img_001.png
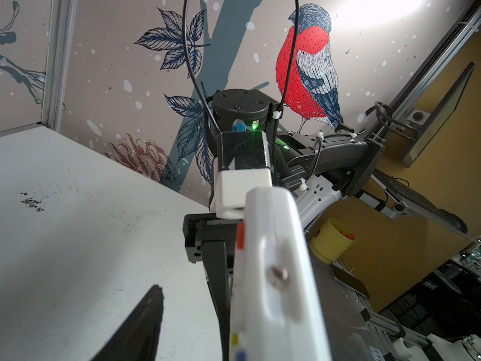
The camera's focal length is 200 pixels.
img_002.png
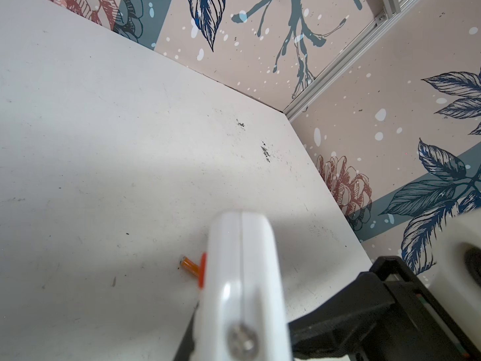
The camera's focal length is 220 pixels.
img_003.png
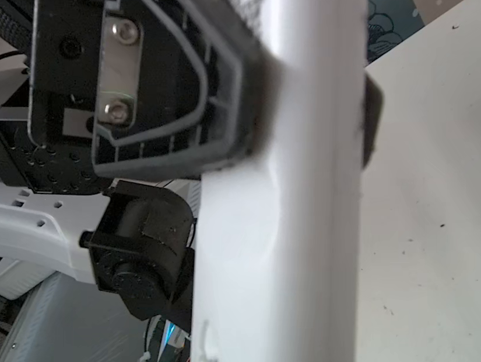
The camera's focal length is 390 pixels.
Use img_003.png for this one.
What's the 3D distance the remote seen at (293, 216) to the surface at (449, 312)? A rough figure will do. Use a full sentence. Measured in 3D, the distance from the remote seen at (293, 216) to the surface at (449, 312) is 0.25 meters.
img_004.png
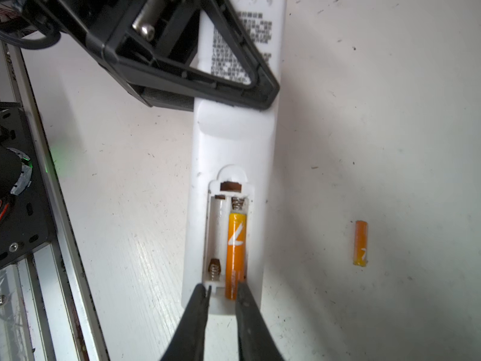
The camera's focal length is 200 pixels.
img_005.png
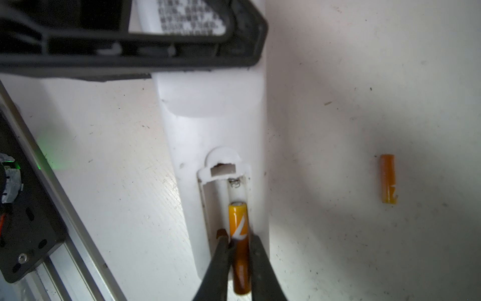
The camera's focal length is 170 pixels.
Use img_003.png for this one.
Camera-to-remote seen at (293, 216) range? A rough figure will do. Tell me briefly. The remote seen at (293, 216) sits 0.06 meters from the camera.
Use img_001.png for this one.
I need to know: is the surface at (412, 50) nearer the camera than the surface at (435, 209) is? Yes
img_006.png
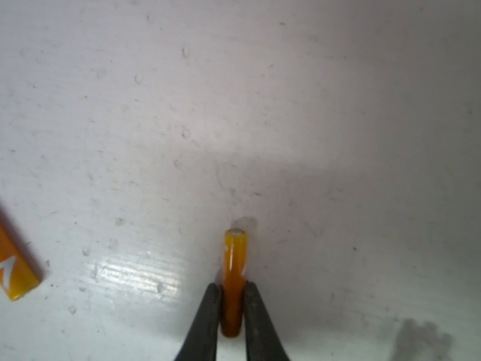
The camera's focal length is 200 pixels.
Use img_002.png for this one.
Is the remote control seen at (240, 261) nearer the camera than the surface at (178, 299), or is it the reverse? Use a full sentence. Between the remote control seen at (240, 261) and the surface at (178, 299), the one more in the foreground is the remote control seen at (240, 261).
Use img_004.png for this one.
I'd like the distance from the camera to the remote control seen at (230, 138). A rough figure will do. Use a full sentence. The range from the camera to the remote control seen at (230, 138) is 0.11 meters.
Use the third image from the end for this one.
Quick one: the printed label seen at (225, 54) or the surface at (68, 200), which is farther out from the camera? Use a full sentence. Given the surface at (68, 200) and the printed label seen at (225, 54), the farther one from the lens is the surface at (68, 200).
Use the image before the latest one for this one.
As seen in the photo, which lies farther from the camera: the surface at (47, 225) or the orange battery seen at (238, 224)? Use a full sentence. Seen from the camera, of the surface at (47, 225) and the orange battery seen at (238, 224) the further one is the surface at (47, 225).
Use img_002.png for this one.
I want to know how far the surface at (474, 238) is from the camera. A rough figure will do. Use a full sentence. Looking through the camera, the surface at (474, 238) is about 0.09 meters away.
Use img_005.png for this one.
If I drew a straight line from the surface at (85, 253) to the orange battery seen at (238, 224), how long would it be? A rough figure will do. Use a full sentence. The distance separating the surface at (85, 253) and the orange battery seen at (238, 224) is roughly 0.21 meters.
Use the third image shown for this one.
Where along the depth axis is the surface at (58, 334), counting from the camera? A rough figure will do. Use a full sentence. The camera is separated from the surface at (58, 334) by 0.61 meters.
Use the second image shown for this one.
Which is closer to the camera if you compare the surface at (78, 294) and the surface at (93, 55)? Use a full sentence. Of the surface at (93, 55) and the surface at (78, 294), the one nearer the lens is the surface at (78, 294).
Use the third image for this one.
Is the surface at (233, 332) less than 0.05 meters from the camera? No
